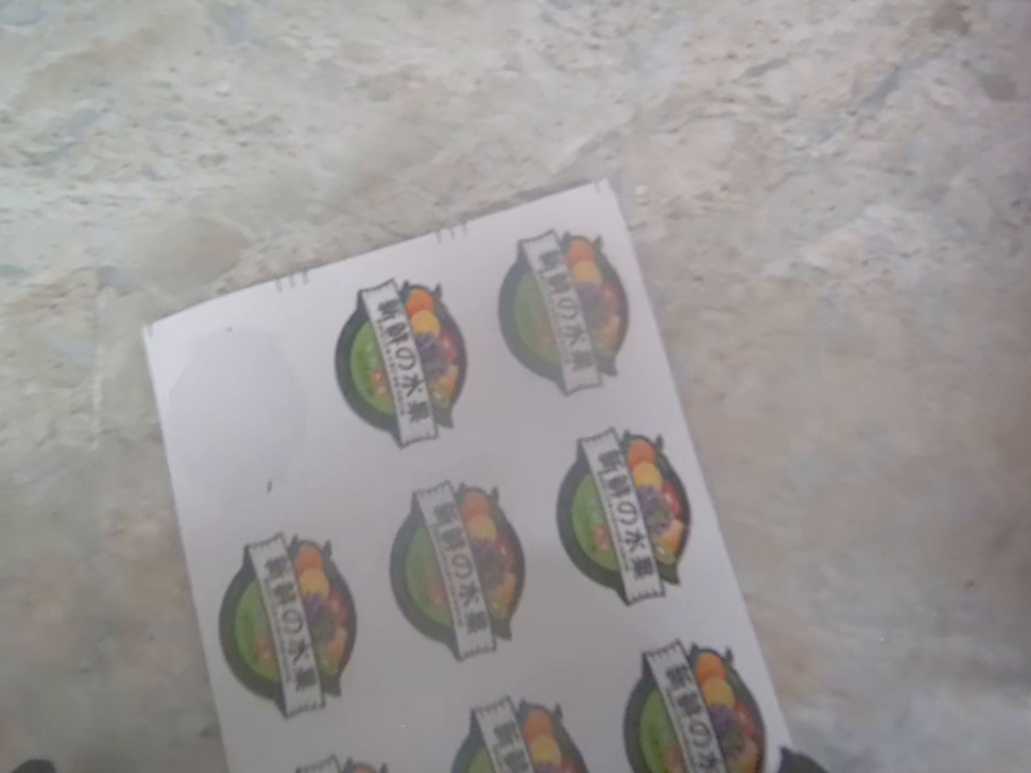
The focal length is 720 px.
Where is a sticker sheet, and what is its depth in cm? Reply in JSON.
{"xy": [497, 705], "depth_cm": 9.7}
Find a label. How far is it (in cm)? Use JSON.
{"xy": [671, 670], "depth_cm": 9.8}
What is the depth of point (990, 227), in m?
0.110
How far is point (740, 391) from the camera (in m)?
0.106
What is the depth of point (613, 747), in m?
0.096
